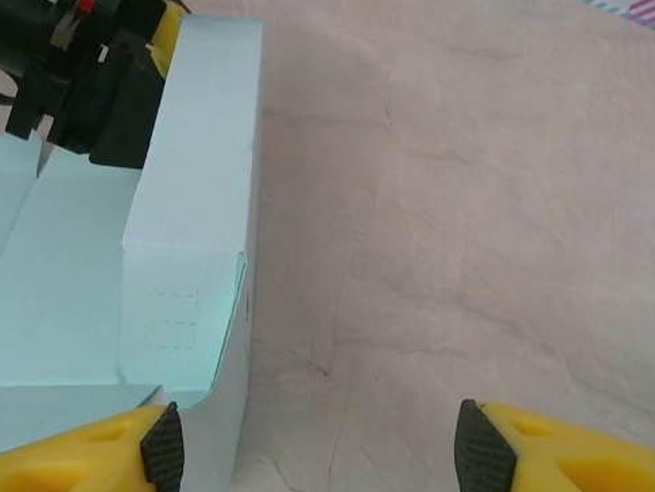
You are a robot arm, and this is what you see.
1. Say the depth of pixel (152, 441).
3.1 in
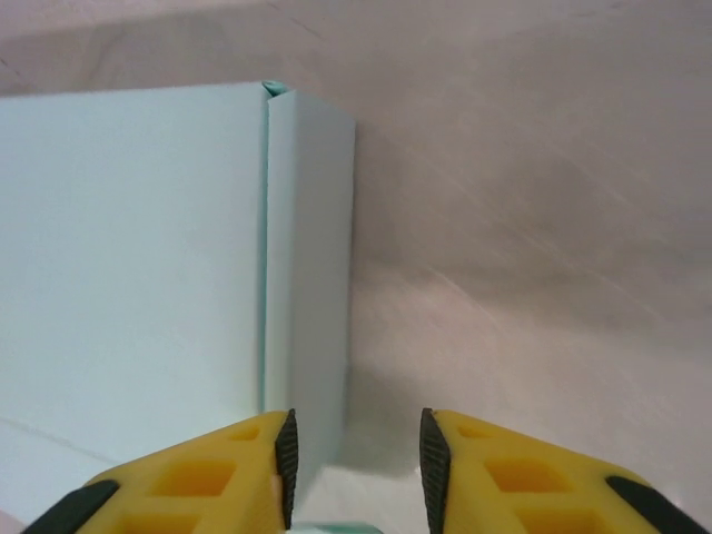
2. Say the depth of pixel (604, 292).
4.4 in
